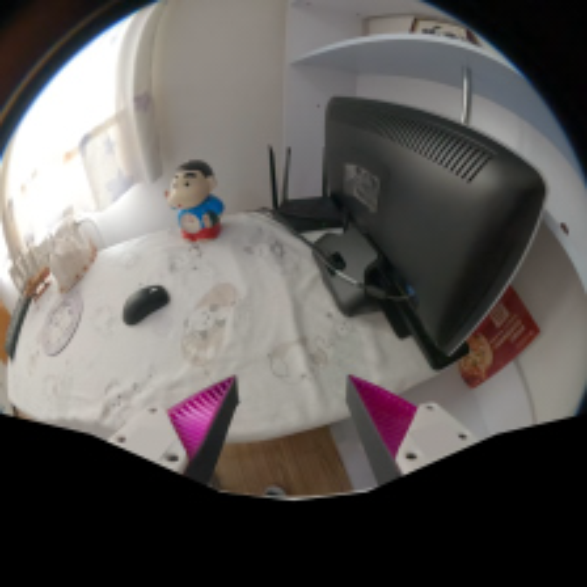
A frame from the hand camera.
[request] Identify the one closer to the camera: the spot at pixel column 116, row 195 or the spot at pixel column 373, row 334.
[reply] The spot at pixel column 373, row 334.
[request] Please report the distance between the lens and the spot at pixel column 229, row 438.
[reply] 30.0 cm.
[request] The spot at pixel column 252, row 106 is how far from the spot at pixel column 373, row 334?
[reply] 82.3 cm.
